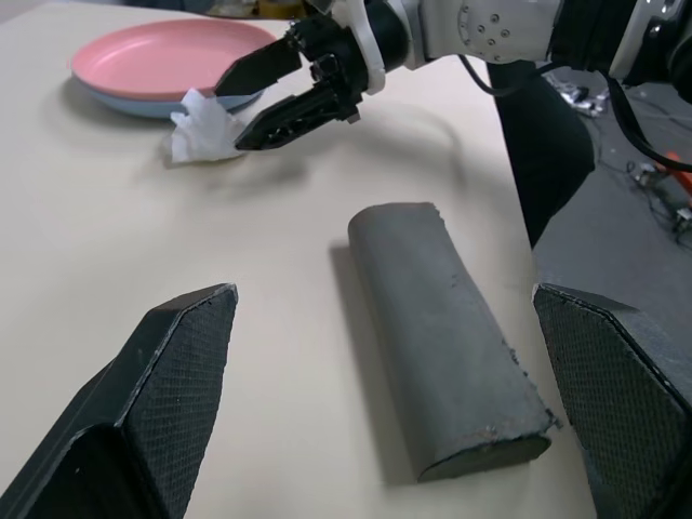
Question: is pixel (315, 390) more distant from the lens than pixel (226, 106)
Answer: Nope.

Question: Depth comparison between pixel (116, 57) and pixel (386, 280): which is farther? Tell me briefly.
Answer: Comparing pixel (116, 57) with pixel (386, 280), the object at greater depth is pixel (116, 57).

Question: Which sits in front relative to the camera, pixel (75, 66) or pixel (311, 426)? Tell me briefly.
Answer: Comparing pixel (75, 66) with pixel (311, 426), the nearer to the camera is pixel (311, 426).

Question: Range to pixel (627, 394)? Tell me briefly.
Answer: Pixel (627, 394) has a depth from the camera of 6.8 cm.

